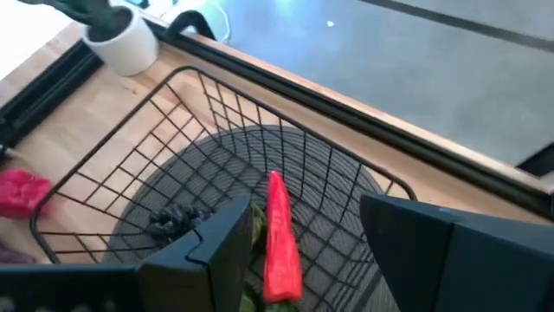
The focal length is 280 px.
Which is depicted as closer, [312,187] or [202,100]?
[312,187]

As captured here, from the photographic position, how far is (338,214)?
0.34 metres

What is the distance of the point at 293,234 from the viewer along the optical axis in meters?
0.34

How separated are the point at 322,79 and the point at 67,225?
4.297ft

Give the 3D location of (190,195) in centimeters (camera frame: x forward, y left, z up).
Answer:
(38.3, 12.4, -5.3)

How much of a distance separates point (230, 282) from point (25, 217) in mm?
486

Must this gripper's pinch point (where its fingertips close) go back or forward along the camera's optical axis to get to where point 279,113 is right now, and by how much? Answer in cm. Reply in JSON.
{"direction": "forward", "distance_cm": 15.7}

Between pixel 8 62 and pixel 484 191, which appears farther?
pixel 8 62

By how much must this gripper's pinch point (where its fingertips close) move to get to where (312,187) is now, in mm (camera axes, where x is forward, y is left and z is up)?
(254, -30, -22)

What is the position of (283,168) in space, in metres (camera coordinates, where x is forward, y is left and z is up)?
(0.379, -0.004, -0.016)

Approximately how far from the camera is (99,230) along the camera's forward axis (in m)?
0.38

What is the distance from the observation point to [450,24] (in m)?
1.53

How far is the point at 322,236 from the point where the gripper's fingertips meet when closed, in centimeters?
24.0

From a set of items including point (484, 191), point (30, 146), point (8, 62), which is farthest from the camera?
point (8, 62)

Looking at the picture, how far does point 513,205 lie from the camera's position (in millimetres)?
310

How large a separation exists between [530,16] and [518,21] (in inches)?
2.64

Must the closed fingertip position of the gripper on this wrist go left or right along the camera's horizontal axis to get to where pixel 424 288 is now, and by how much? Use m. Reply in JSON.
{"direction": "right", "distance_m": 0.025}

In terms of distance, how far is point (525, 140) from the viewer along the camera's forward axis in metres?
1.20

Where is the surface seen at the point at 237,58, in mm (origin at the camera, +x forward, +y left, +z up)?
(462, 71, 162)

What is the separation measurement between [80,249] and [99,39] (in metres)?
0.33

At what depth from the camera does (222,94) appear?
458 millimetres

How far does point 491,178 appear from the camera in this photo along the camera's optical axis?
1.041 ft

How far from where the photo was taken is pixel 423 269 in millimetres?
68

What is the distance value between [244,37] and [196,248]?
183.2 cm

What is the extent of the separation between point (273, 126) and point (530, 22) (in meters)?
1.82

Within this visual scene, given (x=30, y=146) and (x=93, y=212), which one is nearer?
(x=93, y=212)

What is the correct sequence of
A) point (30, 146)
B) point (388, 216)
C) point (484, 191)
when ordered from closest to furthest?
point (388, 216) < point (484, 191) < point (30, 146)
